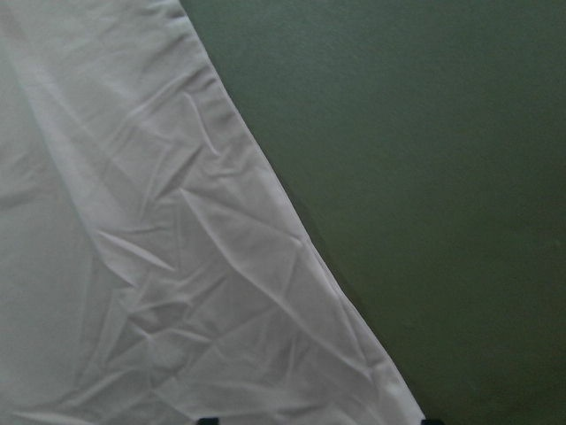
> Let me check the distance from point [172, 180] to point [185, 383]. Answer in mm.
Straight line: 112 millimeters.
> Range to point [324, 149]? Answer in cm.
21.7 centimeters, roughly.
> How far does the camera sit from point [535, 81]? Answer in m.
About 0.196 meters.
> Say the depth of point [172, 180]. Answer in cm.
Its depth is about 23.6 centimeters.
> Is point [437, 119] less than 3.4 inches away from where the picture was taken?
no
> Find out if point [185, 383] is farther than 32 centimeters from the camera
no
